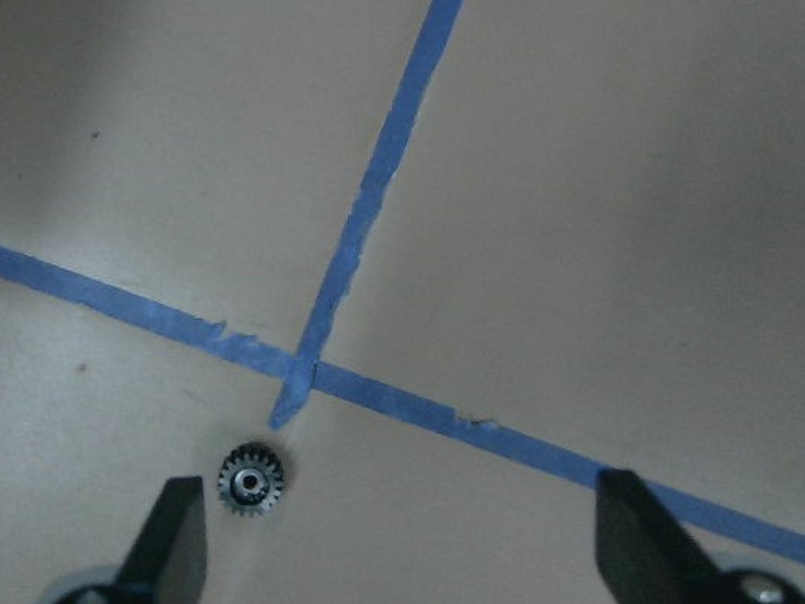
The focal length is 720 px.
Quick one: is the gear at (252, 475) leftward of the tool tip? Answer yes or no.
Yes
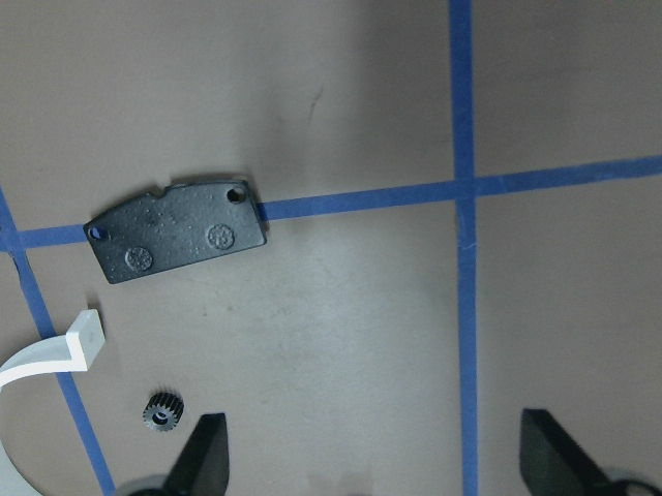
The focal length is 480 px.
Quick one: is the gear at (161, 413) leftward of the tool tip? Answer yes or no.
Yes
